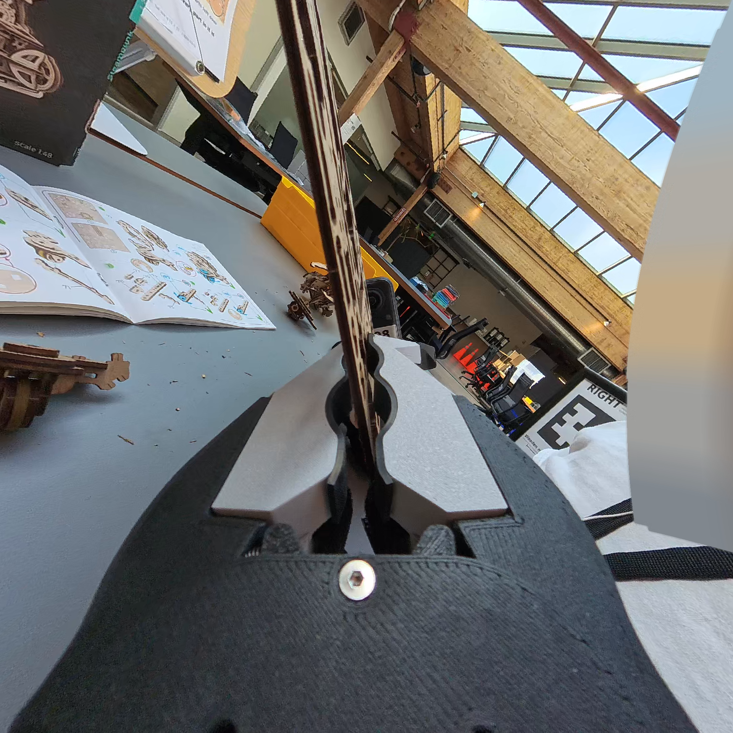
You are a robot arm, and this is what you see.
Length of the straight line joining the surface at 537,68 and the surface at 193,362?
The segment joining the surface at 537,68 and the surface at 193,362 has a length of 669.5 centimeters.
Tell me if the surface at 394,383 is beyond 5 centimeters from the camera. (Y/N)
Y
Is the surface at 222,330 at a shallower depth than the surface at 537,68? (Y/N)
Y
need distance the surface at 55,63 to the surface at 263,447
The estimated distance from the surface at 263,447 to the surface at 55,63 is 33.9 centimeters.
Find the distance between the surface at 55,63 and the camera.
In camera coordinates, the surface at 55,63 has a depth of 22.0 centimeters.
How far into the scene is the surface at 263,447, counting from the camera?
Measured from the camera, the surface at 263,447 is 7.9 centimeters away.
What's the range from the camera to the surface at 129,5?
From where the picture was taken, the surface at 129,5 is about 22.4 centimeters away.
